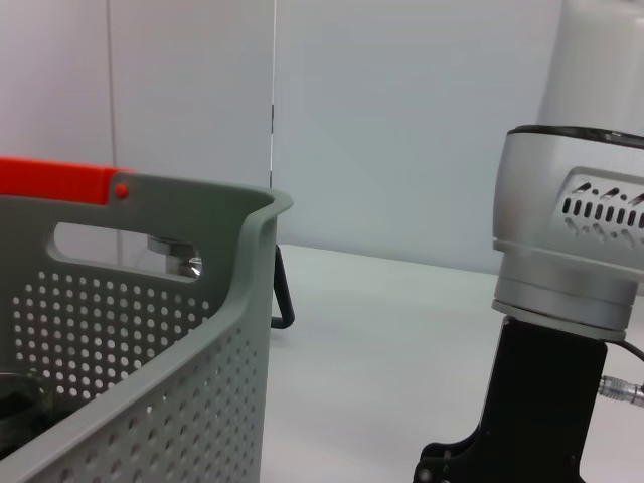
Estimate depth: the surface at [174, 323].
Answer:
38.2 centimeters
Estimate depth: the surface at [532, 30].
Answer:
76.9 centimeters
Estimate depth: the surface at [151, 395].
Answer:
21.0 centimeters
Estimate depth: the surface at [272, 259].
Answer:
31.0 centimeters
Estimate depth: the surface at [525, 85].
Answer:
78.6 centimeters
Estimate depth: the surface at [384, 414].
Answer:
48.0 centimeters
